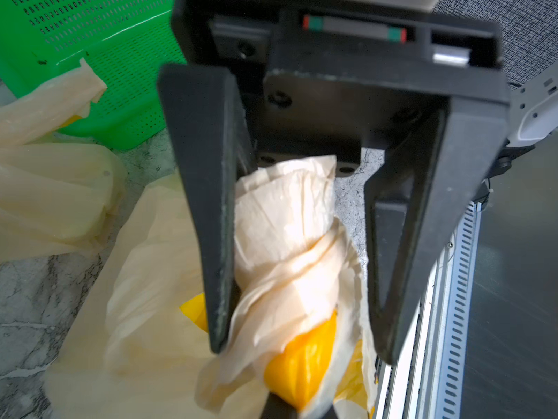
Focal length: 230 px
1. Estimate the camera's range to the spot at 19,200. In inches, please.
About 8.0 in.
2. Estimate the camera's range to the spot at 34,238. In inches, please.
About 8.8 in.
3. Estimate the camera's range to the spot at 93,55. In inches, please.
About 16.6 in.
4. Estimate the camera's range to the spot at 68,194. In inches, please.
About 9.1 in.
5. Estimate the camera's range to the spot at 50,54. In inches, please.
About 15.7 in.
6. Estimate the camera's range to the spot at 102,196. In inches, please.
About 10.0 in.
